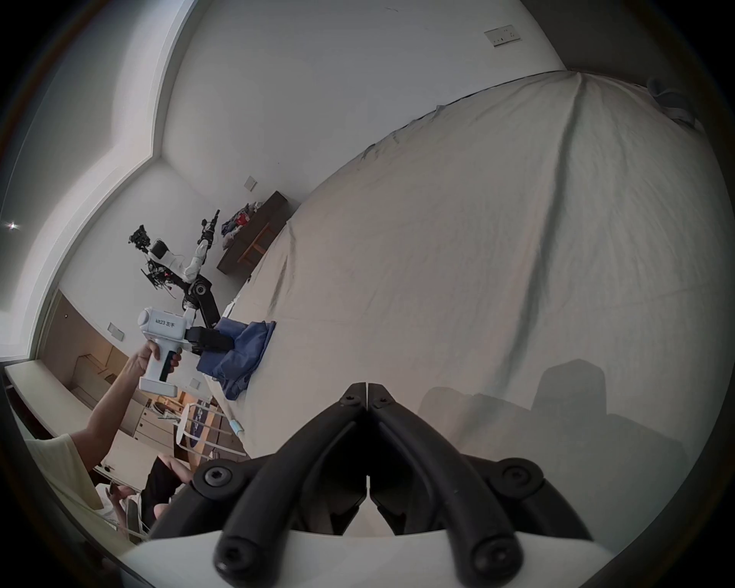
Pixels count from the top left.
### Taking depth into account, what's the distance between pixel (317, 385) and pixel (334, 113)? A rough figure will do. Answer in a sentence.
The straight-line distance between pixel (317, 385) and pixel (334, 113) is 1469 millimeters.

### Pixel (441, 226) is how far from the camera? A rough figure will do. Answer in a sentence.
The scene depth at pixel (441, 226) is 263 millimeters.

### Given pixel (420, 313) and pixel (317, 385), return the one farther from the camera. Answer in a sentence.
Of pixel (420, 313) and pixel (317, 385), the more distant from the viewpoint is pixel (317, 385).

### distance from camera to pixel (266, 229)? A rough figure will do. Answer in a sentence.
In camera coordinates, pixel (266, 229) has a depth of 1581 millimeters.

